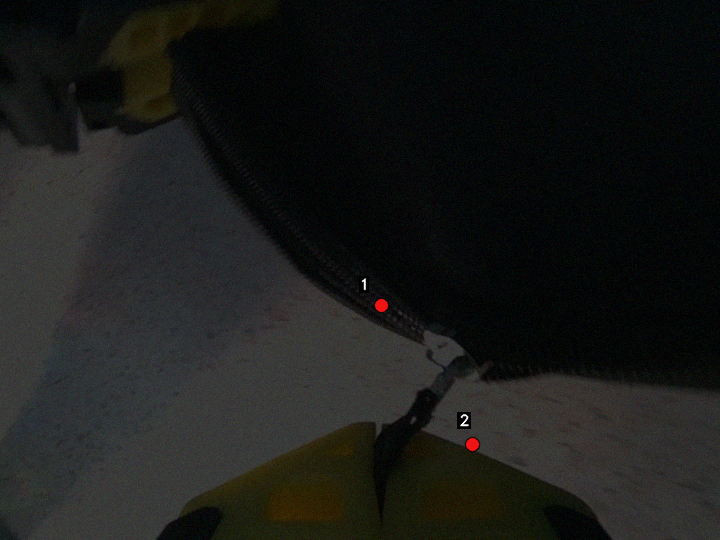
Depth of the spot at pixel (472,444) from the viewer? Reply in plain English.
Its depth is about 0.208 metres.
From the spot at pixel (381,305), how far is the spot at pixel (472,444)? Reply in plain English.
Looks like 0.116 metres.
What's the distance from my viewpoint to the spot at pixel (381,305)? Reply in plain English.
The camera is 0.119 metres from the spot at pixel (381,305).
